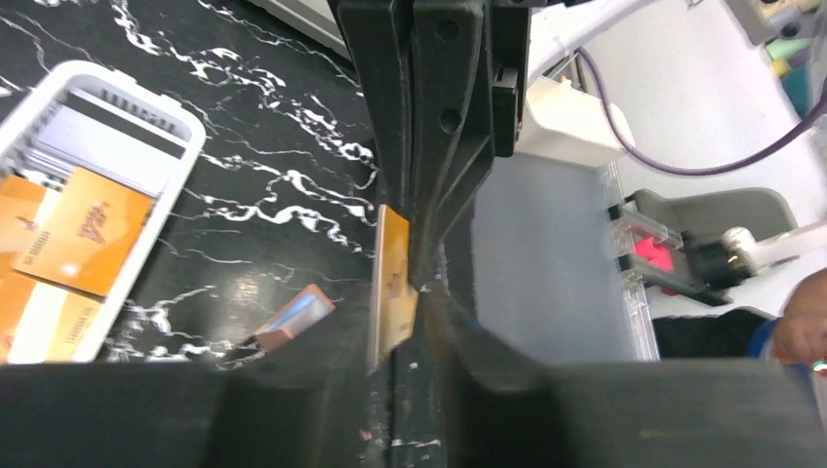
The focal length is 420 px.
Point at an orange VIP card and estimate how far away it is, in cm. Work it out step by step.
Position in the image: (78, 248)
Edge pixels: (58, 283), (112, 181)
Apparent size = sqrt((112 - 58)^2 + (283 - 181)^2) = 115 px
Actual size ≈ 8.3 cm
Depth = focal length * actual size / apparent size = 420 * 8.3 / 115 = 30.3 cm
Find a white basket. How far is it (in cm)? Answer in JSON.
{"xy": [110, 85], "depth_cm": 32.5}
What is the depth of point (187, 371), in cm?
3.3
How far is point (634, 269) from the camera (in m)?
0.79
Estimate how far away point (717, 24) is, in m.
2.20
